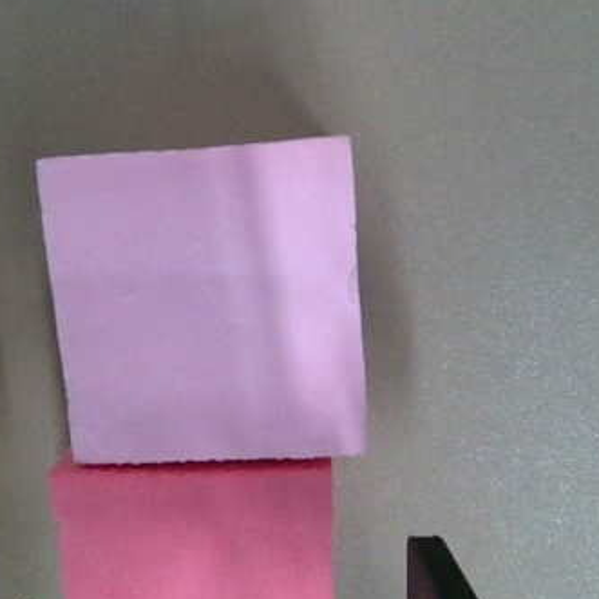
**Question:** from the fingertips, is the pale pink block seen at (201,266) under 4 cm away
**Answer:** No.

